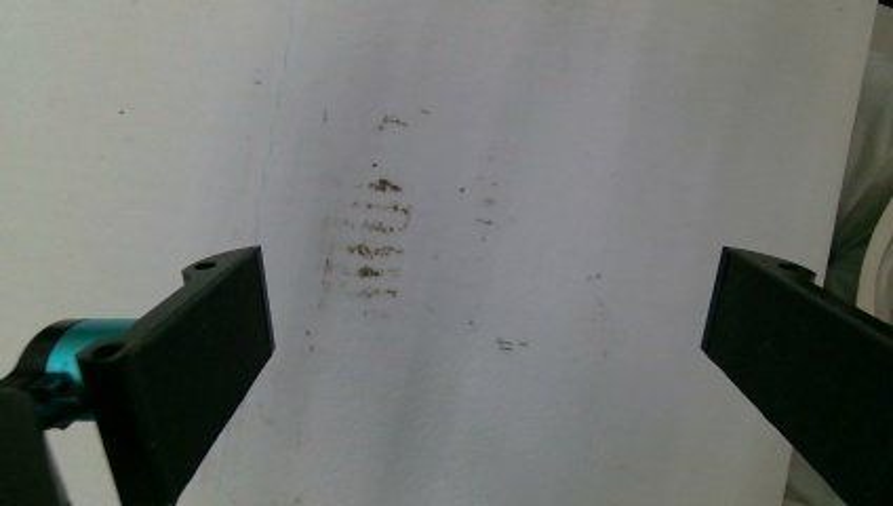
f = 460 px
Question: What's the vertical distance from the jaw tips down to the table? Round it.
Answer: 12 centimetres

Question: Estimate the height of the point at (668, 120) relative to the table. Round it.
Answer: 0 centimetres

